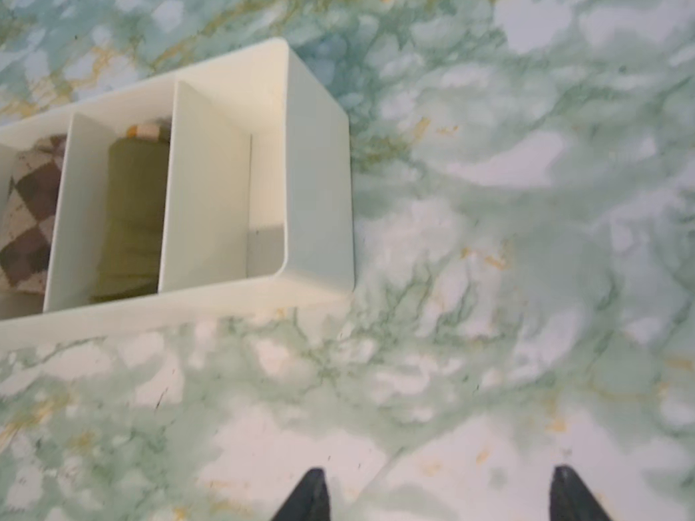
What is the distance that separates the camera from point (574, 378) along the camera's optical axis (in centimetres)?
19.9

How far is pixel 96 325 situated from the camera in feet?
0.95

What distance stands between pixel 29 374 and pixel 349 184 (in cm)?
26.2

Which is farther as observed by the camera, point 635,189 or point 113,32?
point 113,32

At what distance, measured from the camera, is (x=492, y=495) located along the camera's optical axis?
20.6 centimetres

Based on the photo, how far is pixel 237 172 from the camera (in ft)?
0.95

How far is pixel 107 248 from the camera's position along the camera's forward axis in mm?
265

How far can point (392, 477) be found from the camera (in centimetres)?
23.0

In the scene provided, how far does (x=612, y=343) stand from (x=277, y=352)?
0.601 feet

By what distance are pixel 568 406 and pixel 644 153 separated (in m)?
0.13

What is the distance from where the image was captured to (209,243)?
0.26 m

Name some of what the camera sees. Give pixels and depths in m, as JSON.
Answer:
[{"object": "white divided box", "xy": [315, 180], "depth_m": 0.236}]

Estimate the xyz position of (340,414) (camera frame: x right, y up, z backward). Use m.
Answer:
(-0.001, -0.078, -0.250)

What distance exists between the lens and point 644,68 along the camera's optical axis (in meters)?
0.21

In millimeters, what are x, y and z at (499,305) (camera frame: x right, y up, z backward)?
(80, -22, -222)

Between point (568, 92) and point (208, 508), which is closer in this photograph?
point (568, 92)

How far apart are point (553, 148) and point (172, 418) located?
0.883 ft
